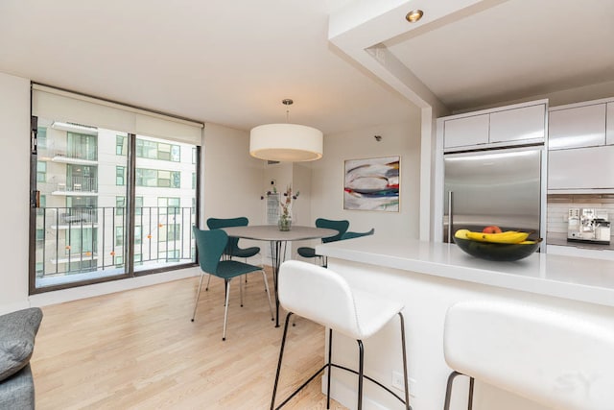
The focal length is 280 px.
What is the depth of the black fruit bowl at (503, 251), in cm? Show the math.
Edge pixels: (454, 242), (540, 243)
True span ≈ 34.1 cm
Apparent span = √((540 − 454)² + (243 − 242)²) = 86 px
Distance = focal length × true span ÷ apparent span = 280 × 34.1 ÷ 86 = 111.0 cm
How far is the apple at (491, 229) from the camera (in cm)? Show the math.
Edge pixels: (482, 229), (502, 229)
True span ≈ 8.6 cm
Apparent span = 502 − 482 = 20 px
Distance = focal length × true span ÷ apparent span = 280 × 8.6 ÷ 20 = 120.4 cm
